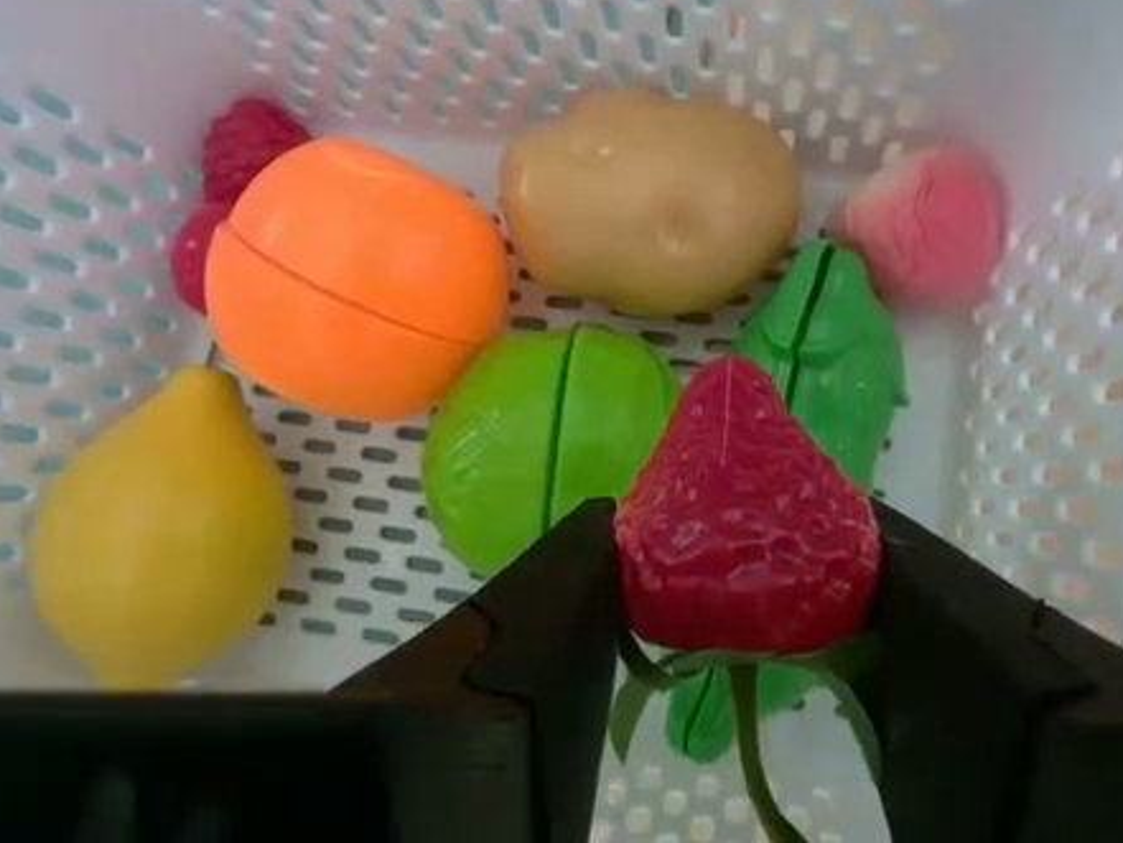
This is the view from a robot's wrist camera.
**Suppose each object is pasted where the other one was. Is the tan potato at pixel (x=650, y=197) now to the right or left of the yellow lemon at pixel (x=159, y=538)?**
left

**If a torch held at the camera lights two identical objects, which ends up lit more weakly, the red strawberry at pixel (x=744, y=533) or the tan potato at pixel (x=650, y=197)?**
the tan potato

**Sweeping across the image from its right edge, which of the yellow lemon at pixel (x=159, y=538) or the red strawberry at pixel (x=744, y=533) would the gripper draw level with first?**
the red strawberry

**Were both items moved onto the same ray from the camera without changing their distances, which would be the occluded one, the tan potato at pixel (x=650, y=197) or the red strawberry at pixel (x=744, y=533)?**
the tan potato

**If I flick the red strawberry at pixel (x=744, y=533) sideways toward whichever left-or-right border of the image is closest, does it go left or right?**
right

